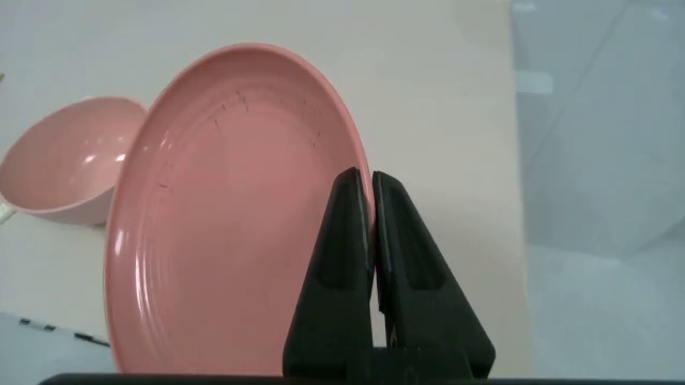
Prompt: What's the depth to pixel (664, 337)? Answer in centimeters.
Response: 98.9 cm

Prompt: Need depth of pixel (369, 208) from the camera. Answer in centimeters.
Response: 10.5 cm

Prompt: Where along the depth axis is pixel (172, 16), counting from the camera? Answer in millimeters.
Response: 669 mm

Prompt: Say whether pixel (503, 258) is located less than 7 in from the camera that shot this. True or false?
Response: false

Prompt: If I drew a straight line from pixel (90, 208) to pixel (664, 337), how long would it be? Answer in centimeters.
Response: 140.4 cm

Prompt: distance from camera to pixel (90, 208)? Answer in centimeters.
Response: 33.2 cm

